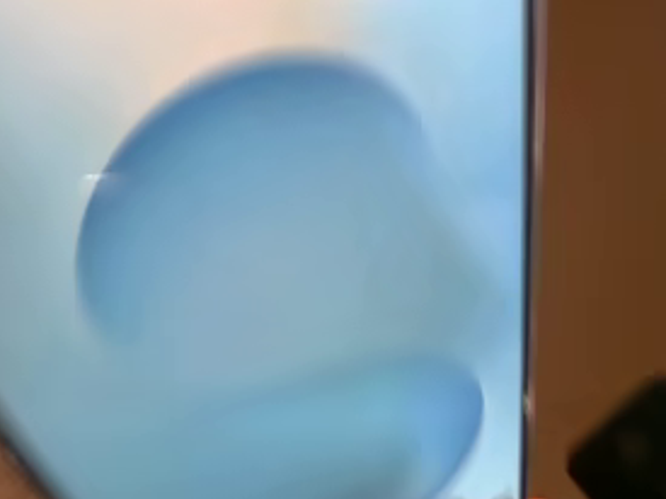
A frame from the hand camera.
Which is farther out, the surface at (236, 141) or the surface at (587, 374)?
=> the surface at (587, 374)
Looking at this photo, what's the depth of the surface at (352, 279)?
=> ~10.2 cm
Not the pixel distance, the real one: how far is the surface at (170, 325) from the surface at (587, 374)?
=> ~97.8 cm
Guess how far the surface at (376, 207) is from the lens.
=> ~9.9 cm
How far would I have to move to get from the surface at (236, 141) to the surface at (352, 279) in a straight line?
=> ~2.6 cm
